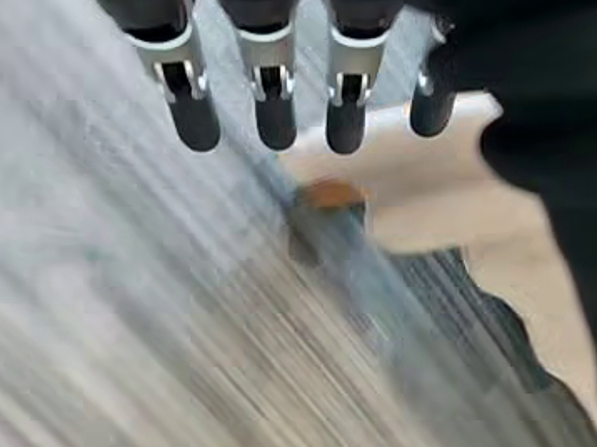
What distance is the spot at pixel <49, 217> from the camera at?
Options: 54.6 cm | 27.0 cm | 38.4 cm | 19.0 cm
54.6 cm
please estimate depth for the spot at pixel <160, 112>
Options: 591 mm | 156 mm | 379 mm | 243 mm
591 mm
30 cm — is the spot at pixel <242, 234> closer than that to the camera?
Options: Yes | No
No
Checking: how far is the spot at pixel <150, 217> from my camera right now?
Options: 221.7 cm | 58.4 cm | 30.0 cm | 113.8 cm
58.4 cm
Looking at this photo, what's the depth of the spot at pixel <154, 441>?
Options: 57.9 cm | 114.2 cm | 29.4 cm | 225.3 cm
57.9 cm
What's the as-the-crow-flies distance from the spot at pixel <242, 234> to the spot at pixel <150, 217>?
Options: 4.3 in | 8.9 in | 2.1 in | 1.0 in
4.3 in
